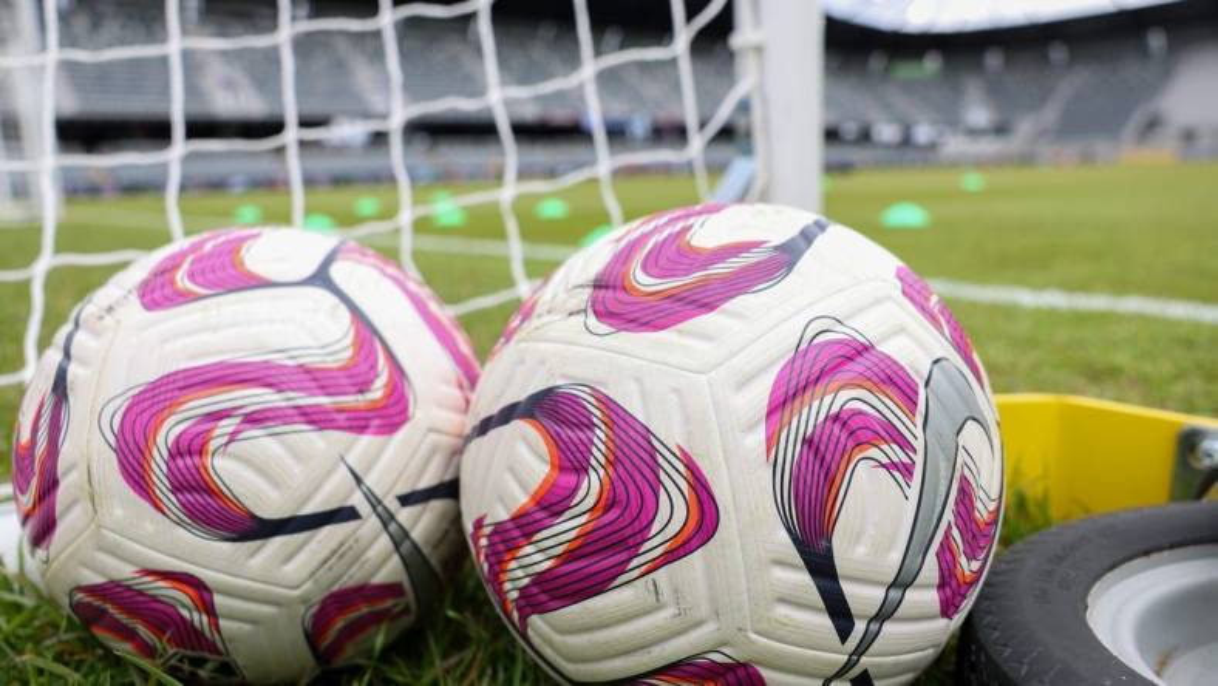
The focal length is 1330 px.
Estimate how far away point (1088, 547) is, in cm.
60.3
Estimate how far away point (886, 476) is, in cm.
52.1
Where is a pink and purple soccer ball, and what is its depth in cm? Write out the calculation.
Position in the image: (246, 456)
Opposite edges: (56, 600), (441, 303)
Size in the image = √((441 - 56)² + (600 - 303)²) = 486 px
Physical size ≈ 22.0 cm
Distance = focal length × physical size / size in the image = 1330 × 22.0 / 486 = 60.2 cm
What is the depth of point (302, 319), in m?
0.612
